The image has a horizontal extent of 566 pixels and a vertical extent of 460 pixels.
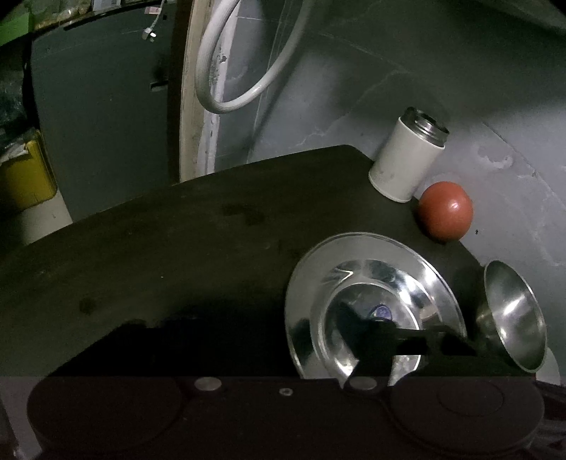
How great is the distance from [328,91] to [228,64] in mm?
189

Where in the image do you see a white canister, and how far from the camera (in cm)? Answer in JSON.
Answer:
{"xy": [407, 159], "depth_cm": 26.8}

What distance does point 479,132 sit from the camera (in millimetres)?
232

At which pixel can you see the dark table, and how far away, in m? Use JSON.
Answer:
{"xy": [177, 248], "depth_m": 0.186}

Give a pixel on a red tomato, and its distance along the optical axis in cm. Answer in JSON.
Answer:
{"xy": [446, 211], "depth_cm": 24.8}

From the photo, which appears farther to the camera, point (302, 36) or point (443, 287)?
point (302, 36)

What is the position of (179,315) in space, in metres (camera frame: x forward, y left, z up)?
(0.156, 0.068, -0.048)

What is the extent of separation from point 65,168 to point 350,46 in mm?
857

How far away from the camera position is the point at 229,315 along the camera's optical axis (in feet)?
0.544

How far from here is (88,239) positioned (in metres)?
0.166

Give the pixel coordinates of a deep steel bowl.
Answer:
[513,315]

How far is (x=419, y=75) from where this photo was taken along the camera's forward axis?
0.843ft

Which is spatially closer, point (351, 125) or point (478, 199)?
point (478, 199)

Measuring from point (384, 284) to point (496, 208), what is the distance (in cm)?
20.8

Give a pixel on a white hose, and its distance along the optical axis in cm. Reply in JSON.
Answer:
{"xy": [223, 107], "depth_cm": 35.0}

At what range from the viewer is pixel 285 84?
0.433 meters

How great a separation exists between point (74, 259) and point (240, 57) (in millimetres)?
421

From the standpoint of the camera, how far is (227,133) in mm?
523

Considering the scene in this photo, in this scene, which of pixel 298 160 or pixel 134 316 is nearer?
pixel 134 316

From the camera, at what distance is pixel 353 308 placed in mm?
177

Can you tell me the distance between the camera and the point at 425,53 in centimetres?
23.4

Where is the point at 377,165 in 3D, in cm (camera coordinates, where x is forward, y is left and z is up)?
(30.4, -11.4, 9.3)

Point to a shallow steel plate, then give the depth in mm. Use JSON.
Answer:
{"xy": [375, 283], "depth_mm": 190}
